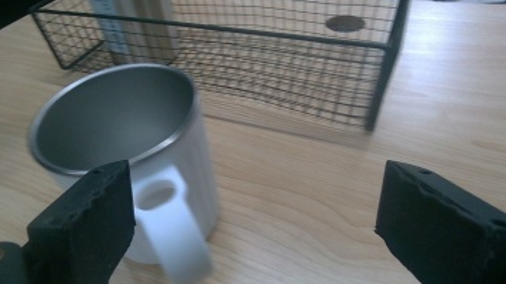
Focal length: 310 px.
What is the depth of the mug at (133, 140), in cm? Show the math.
True span ≈ 12.1 cm
Endpoints: (79, 82), (213, 226)
Apparent span = √((213 − 79)² + (226 − 82)²) = 197 px
Distance from the camera = focal length × true span / apparent span = 310 × 12.1 / 197 = 19.0 cm
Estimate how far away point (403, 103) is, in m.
0.283
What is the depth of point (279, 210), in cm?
22.3
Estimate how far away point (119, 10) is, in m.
0.314
